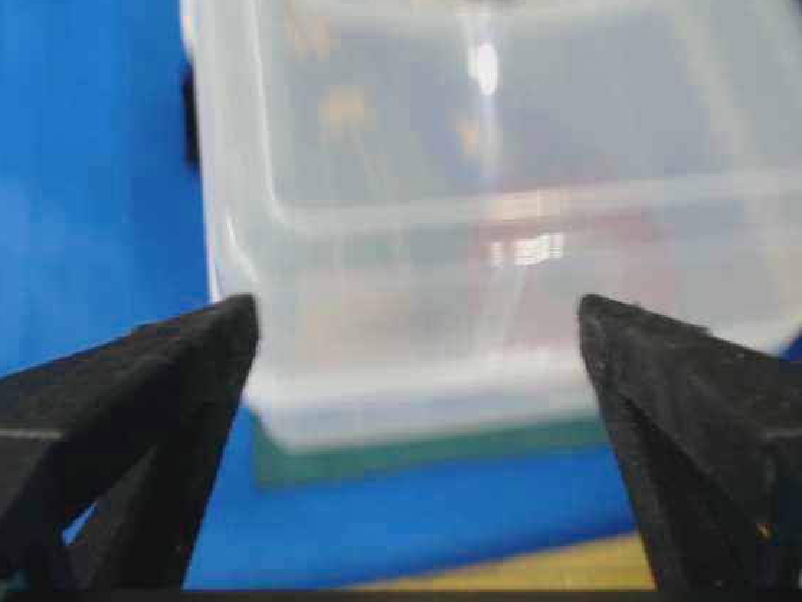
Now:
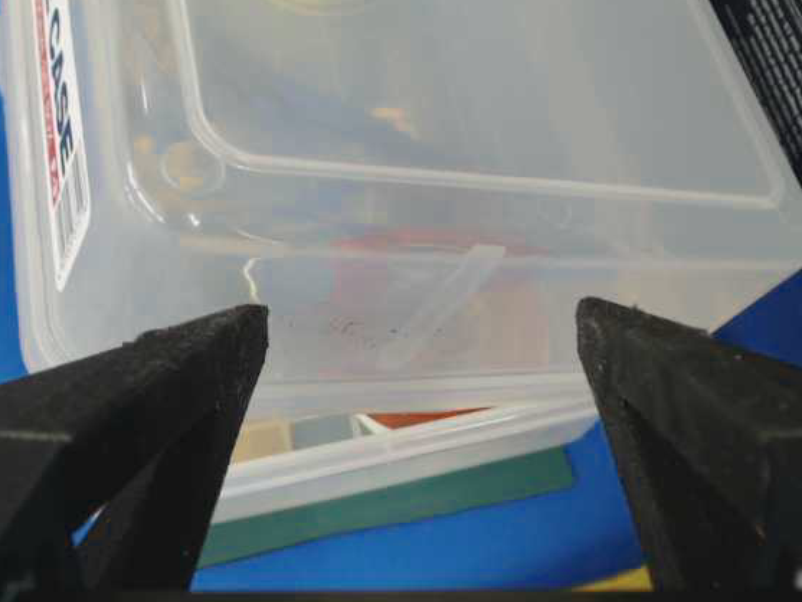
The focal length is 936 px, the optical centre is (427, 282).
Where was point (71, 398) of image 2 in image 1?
on the gripper
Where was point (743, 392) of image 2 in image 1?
on the gripper
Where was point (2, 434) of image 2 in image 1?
on the gripper
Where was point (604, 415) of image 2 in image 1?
on the gripper
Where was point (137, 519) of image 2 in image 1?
on the gripper
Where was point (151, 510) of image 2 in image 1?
on the gripper
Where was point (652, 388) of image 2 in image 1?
on the gripper
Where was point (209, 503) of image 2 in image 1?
on the gripper
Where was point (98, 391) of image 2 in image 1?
on the gripper
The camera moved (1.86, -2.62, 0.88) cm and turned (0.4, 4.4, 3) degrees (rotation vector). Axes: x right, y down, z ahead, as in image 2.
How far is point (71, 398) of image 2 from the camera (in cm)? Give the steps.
Same point in image 1: it moves with the camera, so can't triangulate
Depth by eye ≈ 10.0 cm
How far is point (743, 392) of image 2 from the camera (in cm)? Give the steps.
Same point in image 1: it moves with the camera, so can't triangulate
Depth by eye ≈ 10.2 cm
